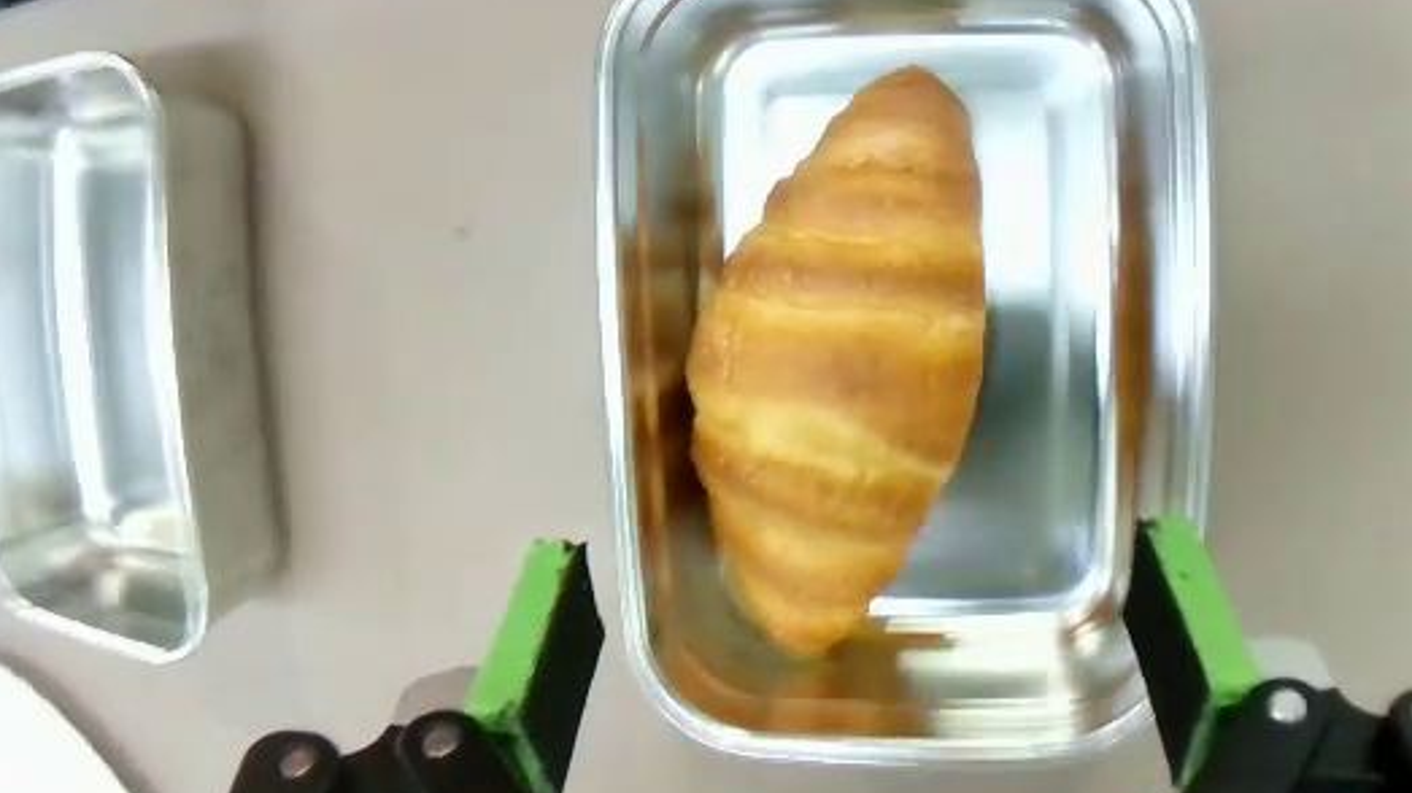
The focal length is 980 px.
Is a finger opening of 40mm wide enough for the bread located at (843, 357)? Format: JSON
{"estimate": false}
Relative to the container located at (643, 322), where is the bread located at (843, 357) along the camera's left/right, up/down and forward/back axes? In millimetres, please. No need to be exact. Positive means right and down and forward. Format: JSON
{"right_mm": 44, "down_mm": 7, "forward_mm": -9}
